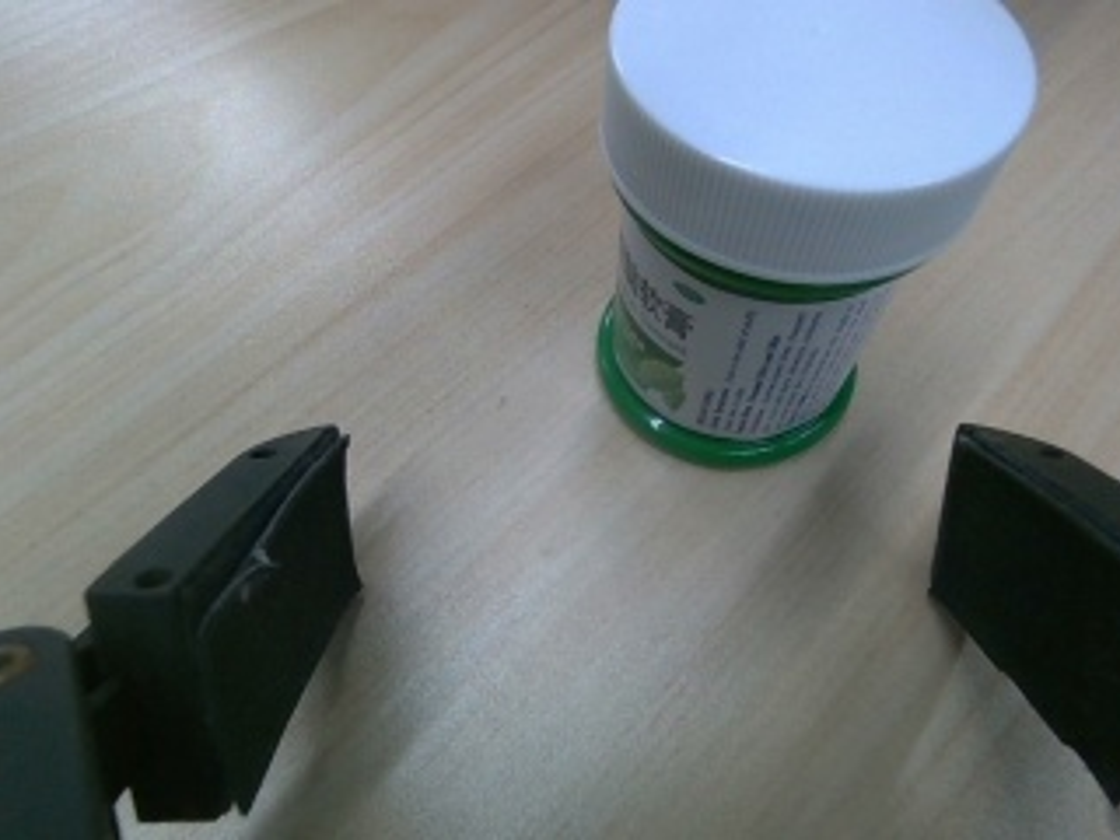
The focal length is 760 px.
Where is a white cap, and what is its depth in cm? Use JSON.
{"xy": [813, 120], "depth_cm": 6.6}
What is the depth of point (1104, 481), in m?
0.076
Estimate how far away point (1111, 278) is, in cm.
12.9
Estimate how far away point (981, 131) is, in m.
0.066
